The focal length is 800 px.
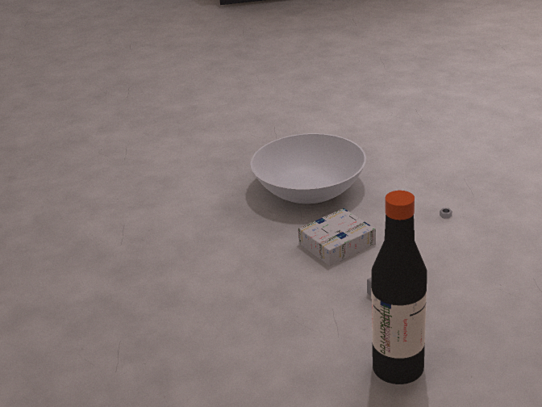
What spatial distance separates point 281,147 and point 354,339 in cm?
44.5

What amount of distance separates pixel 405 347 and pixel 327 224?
0.308 m

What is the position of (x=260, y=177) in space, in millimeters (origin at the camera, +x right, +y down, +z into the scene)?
(-17, -40, 1227)

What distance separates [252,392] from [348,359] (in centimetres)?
12.2

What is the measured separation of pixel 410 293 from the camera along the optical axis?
842mm

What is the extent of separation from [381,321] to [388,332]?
14 millimetres

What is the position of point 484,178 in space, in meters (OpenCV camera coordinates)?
(0.343, -0.040, 1.279)

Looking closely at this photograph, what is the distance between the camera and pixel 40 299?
110.0 cm

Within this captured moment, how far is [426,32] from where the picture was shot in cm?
185.6

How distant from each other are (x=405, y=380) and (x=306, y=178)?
483 millimetres

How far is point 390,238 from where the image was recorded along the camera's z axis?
82.7 cm

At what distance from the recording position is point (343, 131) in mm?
1459

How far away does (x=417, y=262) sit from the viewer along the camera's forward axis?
33.01 inches

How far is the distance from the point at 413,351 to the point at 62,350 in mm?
434

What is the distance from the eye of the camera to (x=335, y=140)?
1.324 meters

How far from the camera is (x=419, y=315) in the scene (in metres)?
0.865

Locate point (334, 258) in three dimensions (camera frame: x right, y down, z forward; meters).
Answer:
(0.088, 0.075, 1.108)

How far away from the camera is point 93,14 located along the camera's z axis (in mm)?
2147
